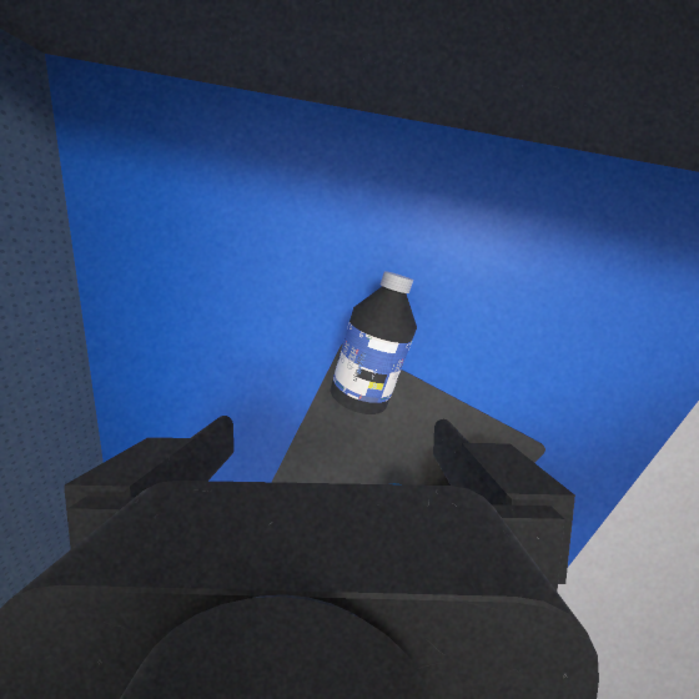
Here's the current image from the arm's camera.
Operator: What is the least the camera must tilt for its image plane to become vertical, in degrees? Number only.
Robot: 68
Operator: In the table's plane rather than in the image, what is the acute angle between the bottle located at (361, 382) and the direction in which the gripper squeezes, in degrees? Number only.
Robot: 75
